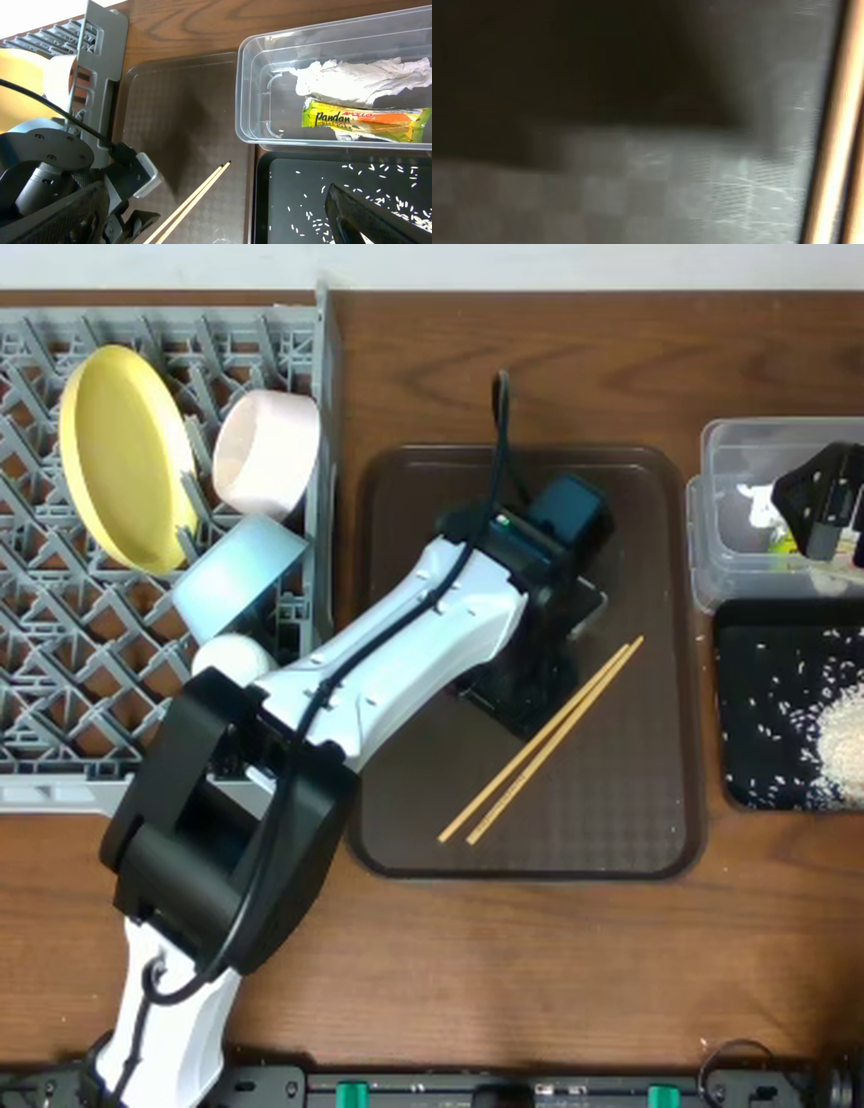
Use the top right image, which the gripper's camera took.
Question: I'd like the distance from the camera to pixel (556,26). Answer in cm.
Answer: about 11 cm

Question: How far back from the lens is pixel (839,12)? Answer in cm.
Answer: about 10 cm

Question: Work out how far pixel (657,117) is from the camera's viewpoint. Answer in cm.
Answer: about 12 cm

Question: What's the distance from my viewpoint to pixel (707,228)? Answer in cm.
Answer: about 13 cm

Question: What's the depth to pixel (504,21)? Answer in cm.
Answer: about 11 cm

Question: How far does pixel (462,185) lie from the point of view of this shot? Answer in cm.
Answer: about 13 cm

Question: Pixel (804,146) is how far from the camera? Answer in cm.
Answer: about 12 cm

Question: Straight-line distance, pixel (707,228) to pixel (462,185)? Answer in cm.
Answer: about 7 cm

